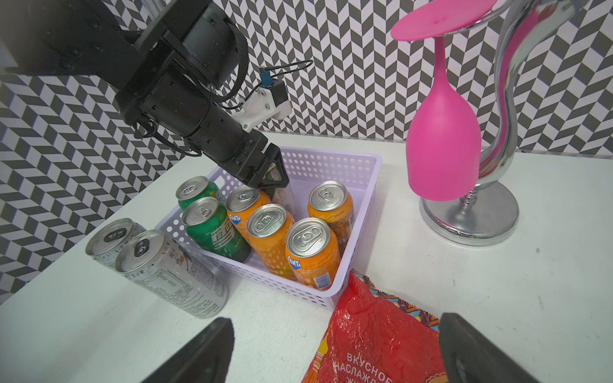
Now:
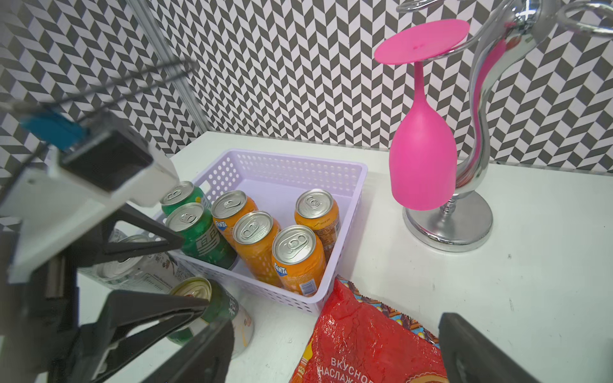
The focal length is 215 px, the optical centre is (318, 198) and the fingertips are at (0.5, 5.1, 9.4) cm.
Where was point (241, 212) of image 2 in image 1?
[255, 205]
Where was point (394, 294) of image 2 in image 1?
[411, 289]
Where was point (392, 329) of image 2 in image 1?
[410, 325]
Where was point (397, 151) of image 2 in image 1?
[414, 138]
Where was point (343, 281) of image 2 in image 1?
[358, 276]
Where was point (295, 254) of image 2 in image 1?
[309, 247]
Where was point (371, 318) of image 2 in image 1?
[388, 313]
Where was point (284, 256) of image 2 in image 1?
[297, 249]
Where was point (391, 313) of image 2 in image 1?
[409, 309]
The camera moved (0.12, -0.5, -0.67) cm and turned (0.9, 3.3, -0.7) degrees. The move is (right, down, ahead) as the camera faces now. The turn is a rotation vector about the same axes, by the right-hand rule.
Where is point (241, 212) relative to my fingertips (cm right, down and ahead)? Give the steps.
Match in image 1: (255, 205)
Lens distortion: small
Corrected for the turn = (255, 205) rotated by (-0.9, -3.3, 0.7) degrees = (241, 208)
Parallax in y = 208 - 212 = -4 px, too small to triangulate
Estimated depth ≈ 31.3 cm
Right of the camera = (x - centre x) * depth / focal length = (241 - 318) * 31.3 / 215 = -11.2 cm
Down from the camera = (y - centre y) * depth / focal length = (212 - 198) * 31.3 / 215 = 2.0 cm
From the fingertips = (right, down, depth) - fingertips = (-11.2, 2.0, 31.3) - (0.5, 5.1, 9.4) = (-11.7, -3.1, 21.9) cm
Between the fingers? no
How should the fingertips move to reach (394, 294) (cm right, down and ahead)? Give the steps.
Match in image 1: (411, 289)
Lens distortion: small
Corrected for the turn = (411, 289) rotated by (-0.9, -3.3, 0.7) degrees = (396, 292)
Parallax in x = 396 - 394 = 2 px, too small to triangulate
Estimated depth ≈ 31.4 cm
Right of the camera ≈ 11.1 cm
Down from the camera ≈ 13.1 cm
From the fingertips = (right, down, depth) - fingertips = (11.1, 13.1, 31.4) - (0.5, 5.1, 9.4) = (10.6, 8.0, 22.0) cm
Between the fingers? no
